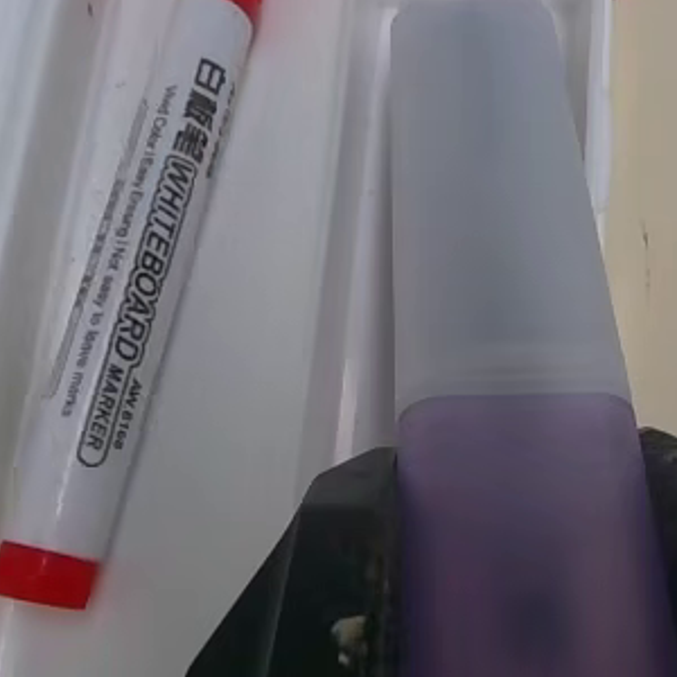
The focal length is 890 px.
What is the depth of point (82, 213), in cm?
14.1
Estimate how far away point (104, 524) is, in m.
0.132
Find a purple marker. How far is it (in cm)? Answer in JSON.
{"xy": [540, 644], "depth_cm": 7.9}
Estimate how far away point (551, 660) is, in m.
0.078
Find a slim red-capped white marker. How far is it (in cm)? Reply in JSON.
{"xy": [82, 438], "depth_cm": 13.0}
